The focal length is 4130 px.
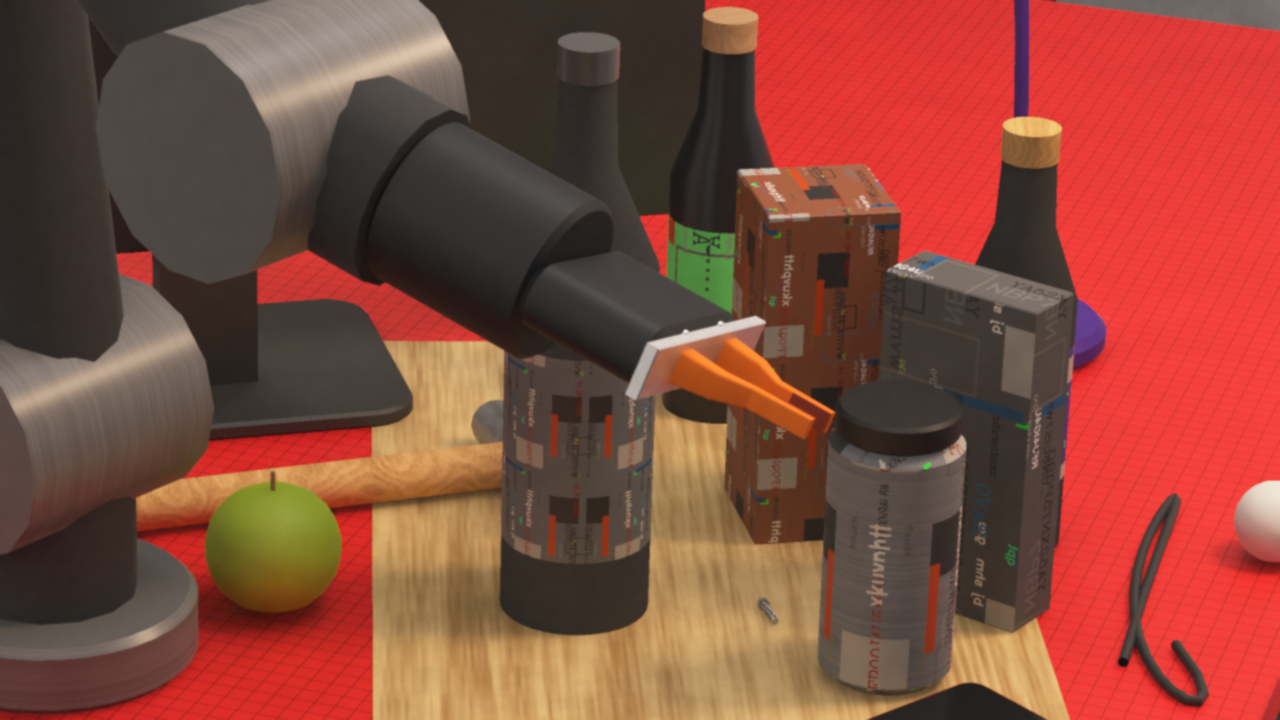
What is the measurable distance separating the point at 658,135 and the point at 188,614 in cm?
49.1

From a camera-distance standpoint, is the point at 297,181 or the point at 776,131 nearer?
the point at 297,181

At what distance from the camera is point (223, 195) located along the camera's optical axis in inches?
67.81

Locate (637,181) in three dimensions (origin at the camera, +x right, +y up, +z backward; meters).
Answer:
(-0.001, 0.103, -2.378)

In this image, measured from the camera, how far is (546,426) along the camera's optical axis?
6.679 feet

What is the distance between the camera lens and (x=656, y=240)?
8.468 ft

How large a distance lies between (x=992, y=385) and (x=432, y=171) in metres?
0.441

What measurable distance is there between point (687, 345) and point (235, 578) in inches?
18.17

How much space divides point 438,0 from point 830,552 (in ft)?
1.511

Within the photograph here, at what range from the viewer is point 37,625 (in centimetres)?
199.4

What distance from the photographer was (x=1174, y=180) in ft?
8.885

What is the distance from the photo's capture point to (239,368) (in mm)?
2327

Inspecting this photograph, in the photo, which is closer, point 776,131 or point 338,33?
point 338,33

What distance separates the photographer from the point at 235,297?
7.577 feet

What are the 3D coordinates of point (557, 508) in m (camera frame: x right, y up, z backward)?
(-0.041, -0.074, -2.051)

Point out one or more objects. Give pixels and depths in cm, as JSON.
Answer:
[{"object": "bolt", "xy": [767, 610], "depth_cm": 209.9}]

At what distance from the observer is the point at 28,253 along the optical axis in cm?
193.0

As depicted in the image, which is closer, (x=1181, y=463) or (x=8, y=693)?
(x=8, y=693)
